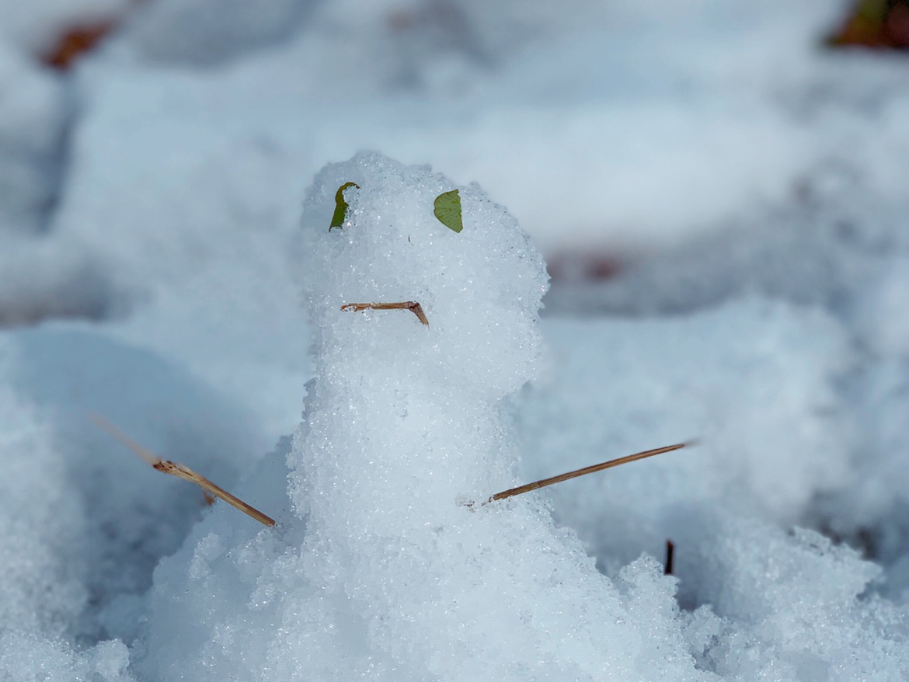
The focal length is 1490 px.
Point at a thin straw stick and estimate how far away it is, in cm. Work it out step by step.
Pixel: (589, 471)
Endpoints: (490, 499), (693, 440)
Size in pixels = √((693 - 490)² + (499 - 440)²) = 211 px
Real size ≈ 4.3 cm
Distance = focal length × real size / size in pixels = 1490 × 4.3 / 211 = 30.4 cm
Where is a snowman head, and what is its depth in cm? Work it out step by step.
Pixel: (409, 359)
Endpoints: (395, 526), (422, 168)
Size in pixels = √((422 - 395)² + (526 - 168)²) = 359 px
Real size ≈ 7.1 cm
Distance = focal length × real size / size in pixels = 1490 × 7.1 / 359 = 29.5 cm
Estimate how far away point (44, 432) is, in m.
0.39
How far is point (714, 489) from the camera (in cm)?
40.2
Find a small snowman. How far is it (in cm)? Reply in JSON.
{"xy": [408, 565], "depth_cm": 29.7}
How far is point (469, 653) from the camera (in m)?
0.29
